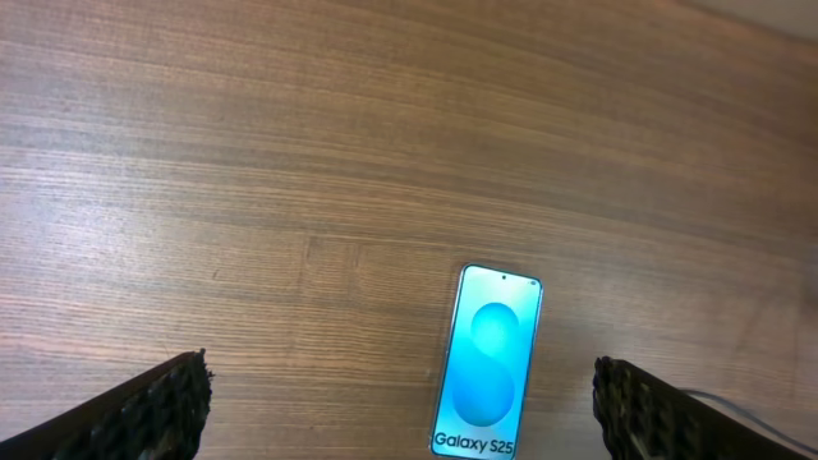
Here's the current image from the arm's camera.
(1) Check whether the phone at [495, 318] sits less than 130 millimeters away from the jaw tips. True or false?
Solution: false
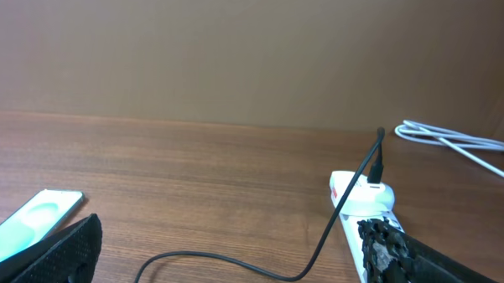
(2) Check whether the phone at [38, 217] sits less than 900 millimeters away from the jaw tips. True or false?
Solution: true
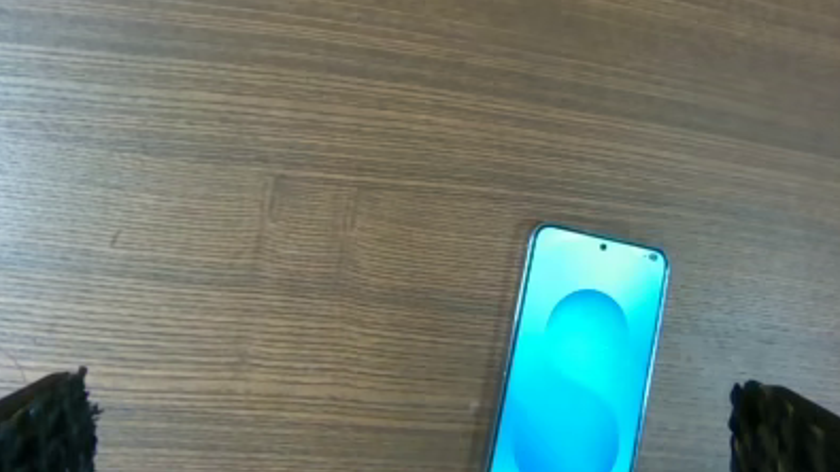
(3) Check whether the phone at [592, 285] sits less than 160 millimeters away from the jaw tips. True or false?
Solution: false
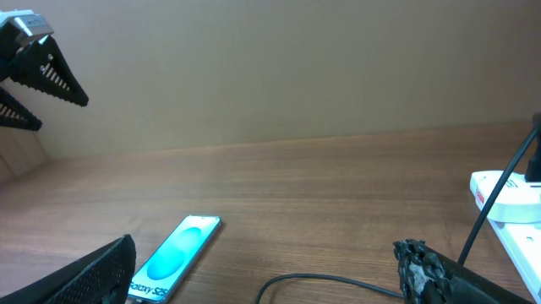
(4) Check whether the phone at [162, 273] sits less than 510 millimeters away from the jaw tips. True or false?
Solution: true
